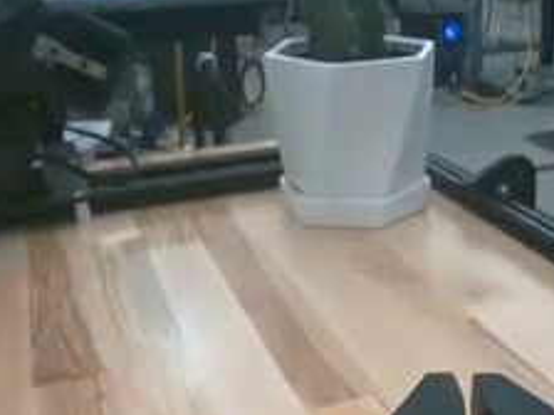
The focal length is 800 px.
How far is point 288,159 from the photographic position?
26.46 inches

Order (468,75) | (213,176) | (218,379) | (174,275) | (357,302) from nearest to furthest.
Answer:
1. (218,379)
2. (357,302)
3. (174,275)
4. (213,176)
5. (468,75)

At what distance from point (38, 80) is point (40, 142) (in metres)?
0.144

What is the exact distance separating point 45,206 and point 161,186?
0.101 metres

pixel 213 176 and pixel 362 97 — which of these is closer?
pixel 362 97

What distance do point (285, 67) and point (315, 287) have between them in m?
0.190

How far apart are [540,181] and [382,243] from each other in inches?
108.86

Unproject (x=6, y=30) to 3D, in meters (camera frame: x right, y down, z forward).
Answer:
(-0.165, -0.108, 0.531)

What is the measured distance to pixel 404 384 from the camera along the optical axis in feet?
1.388

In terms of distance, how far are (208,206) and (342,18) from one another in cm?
19.7

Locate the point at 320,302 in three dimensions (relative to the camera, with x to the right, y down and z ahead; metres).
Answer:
(0.029, 0.062, 0.524)

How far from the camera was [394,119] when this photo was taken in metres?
0.636

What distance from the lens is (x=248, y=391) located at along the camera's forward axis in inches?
16.93

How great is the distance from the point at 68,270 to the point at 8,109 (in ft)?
0.546

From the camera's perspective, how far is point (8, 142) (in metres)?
0.697

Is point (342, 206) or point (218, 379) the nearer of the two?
point (218, 379)

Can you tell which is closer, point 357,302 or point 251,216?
point 357,302

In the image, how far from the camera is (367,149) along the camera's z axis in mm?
639

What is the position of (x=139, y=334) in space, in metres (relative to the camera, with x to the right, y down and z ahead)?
(-0.082, 0.078, 0.500)

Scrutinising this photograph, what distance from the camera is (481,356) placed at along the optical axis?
17.51 inches

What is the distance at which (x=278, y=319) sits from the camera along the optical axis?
0.505 meters

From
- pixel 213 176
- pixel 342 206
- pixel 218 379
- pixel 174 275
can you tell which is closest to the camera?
pixel 218 379

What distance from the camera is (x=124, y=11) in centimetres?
110.8
